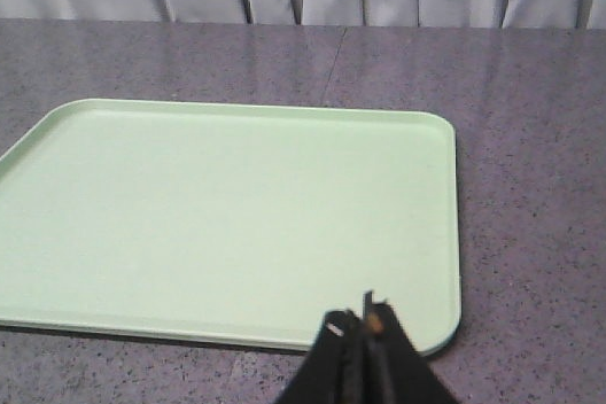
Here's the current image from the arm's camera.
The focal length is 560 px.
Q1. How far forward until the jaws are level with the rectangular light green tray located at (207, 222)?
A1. Approx. 0.282 m.

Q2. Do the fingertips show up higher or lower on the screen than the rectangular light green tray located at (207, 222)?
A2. Lower.

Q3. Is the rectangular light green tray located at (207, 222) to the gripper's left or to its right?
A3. Left.

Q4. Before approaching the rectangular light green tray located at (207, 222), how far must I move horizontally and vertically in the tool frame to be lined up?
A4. Left: 0.109 m, down: 0.092 m.

